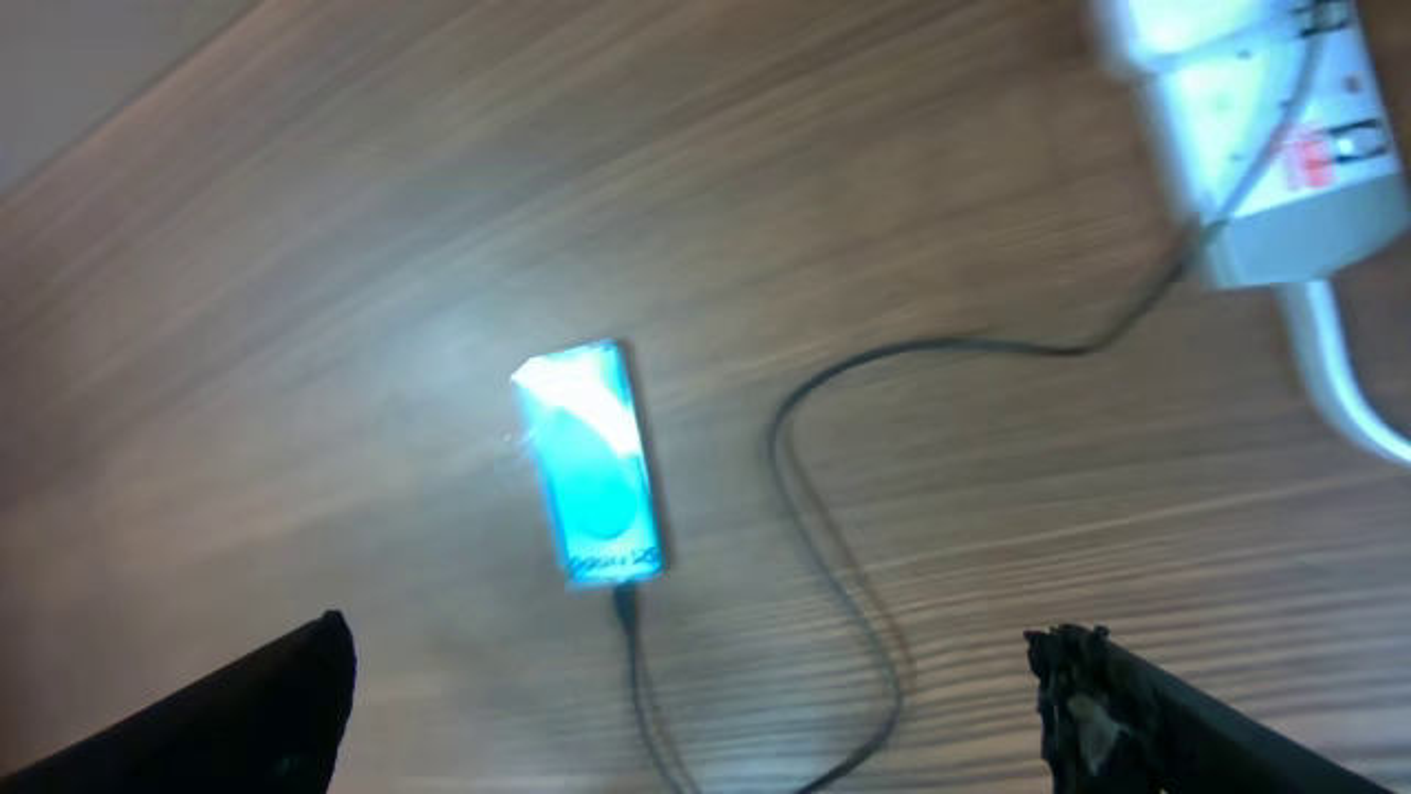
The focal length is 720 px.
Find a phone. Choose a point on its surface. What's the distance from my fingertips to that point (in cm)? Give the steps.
Where the fingertips would meet: pixel (696, 658), depth: about 9.5 cm
Phone: pixel (569, 382), depth: about 45.1 cm
Forward = object depth - fingertip depth = 45.1 - 9.5 = 35.6 cm
Right of the fingertips: about -8.0 cm
Down from the fingertips: about -4.3 cm
Straight-line distance = sqrt(forward^2 + right^2 + down^2) = sqrt(35.6^2 + (-8.0)^2 + (-4.3)^2) = 36.7 cm
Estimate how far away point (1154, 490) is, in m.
0.344
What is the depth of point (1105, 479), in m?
0.351
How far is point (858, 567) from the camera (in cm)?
40.0
